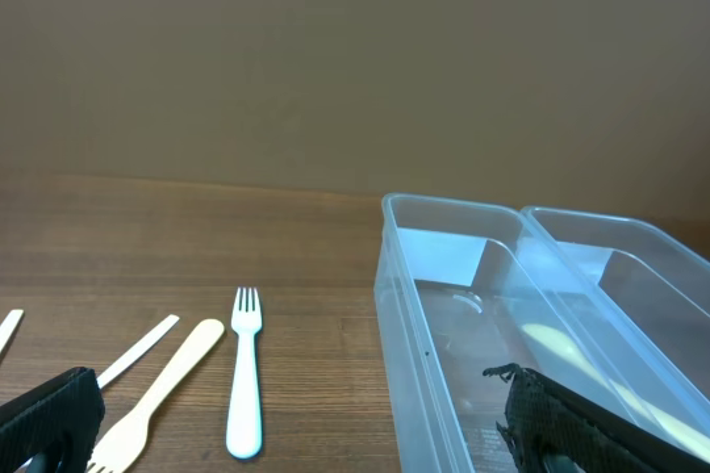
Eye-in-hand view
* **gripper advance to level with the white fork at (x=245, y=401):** 142mm.
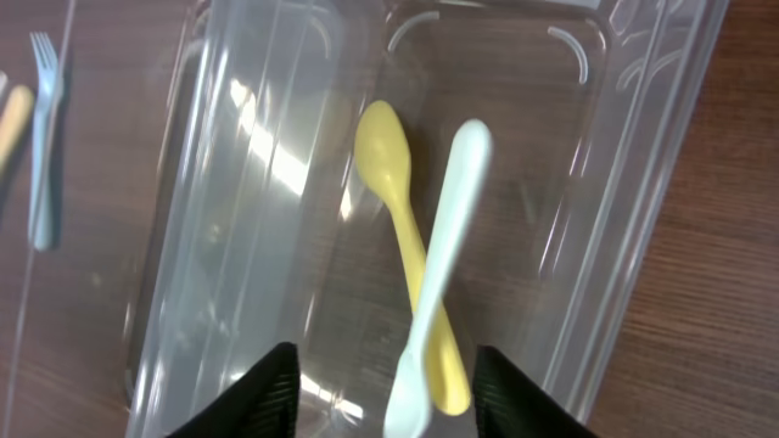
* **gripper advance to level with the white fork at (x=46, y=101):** 230mm.
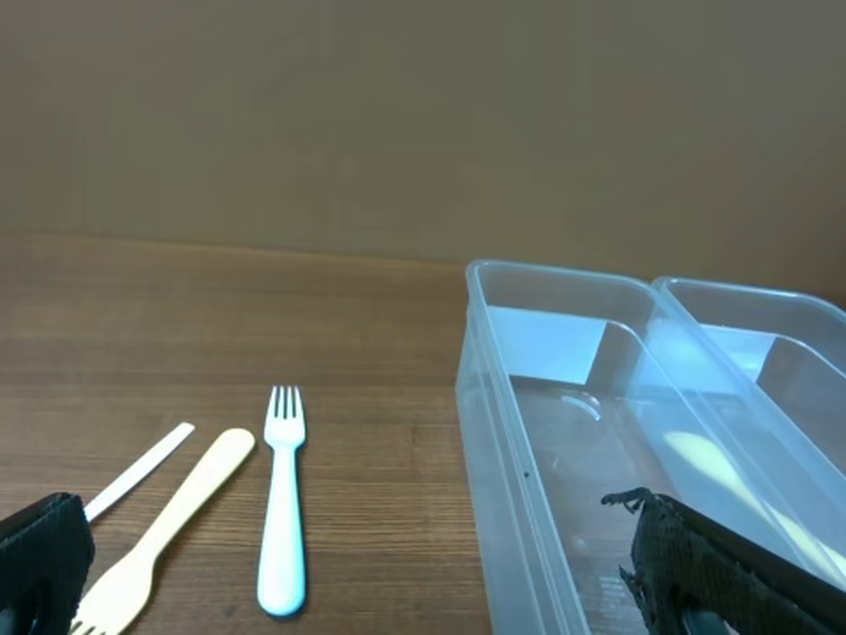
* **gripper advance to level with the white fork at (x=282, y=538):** 142mm.
